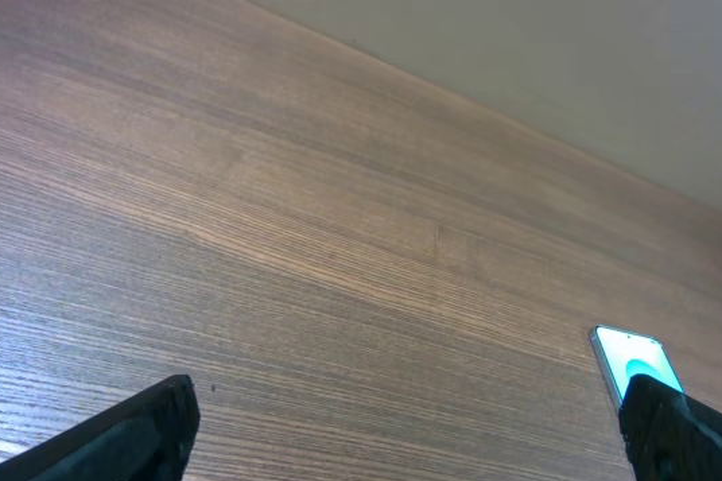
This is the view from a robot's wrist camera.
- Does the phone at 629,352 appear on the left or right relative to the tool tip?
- Right.
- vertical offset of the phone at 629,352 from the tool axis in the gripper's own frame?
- Down: 0.155 meters.
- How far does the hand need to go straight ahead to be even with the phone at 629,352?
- Around 0.200 meters.
